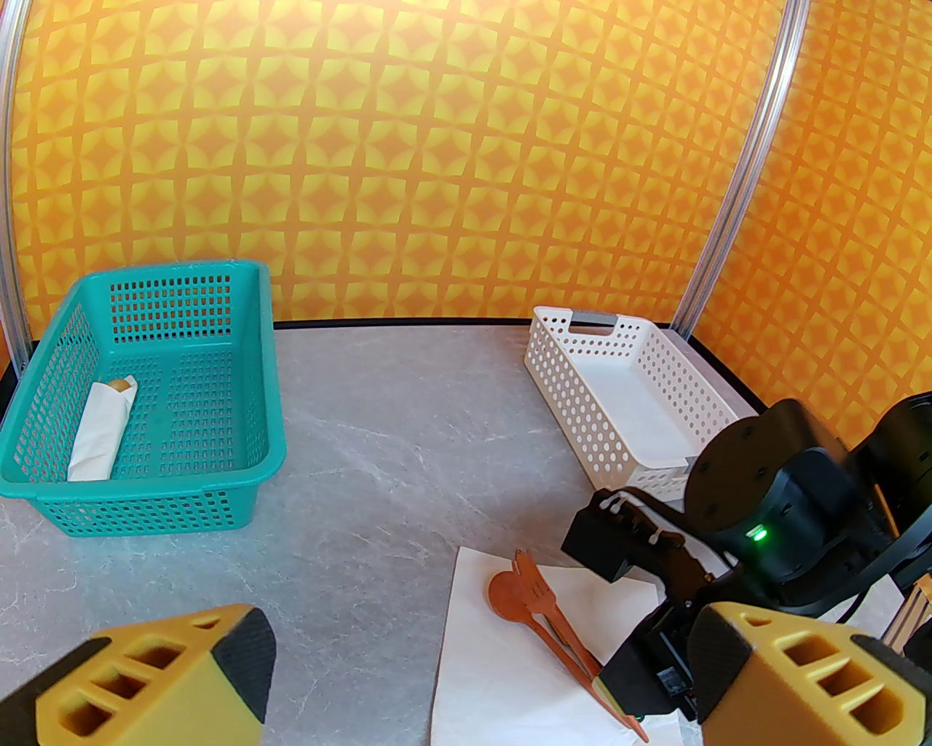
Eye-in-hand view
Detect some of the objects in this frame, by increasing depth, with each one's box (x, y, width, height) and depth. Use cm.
1. white paper napkin: [430, 547, 252, 199]; 31.7 cm
2. wooden spoon: [488, 570, 161, 172]; 37.0 cm
3. wooden fork: [512, 549, 137, 194]; 38.0 cm
4. white paper napkin: [68, 376, 70, 106]; 38.4 cm
5. teal plastic basket: [0, 261, 286, 275]; 44.8 cm
6. white plastic basket: [525, 307, 213, 195]; 65.0 cm

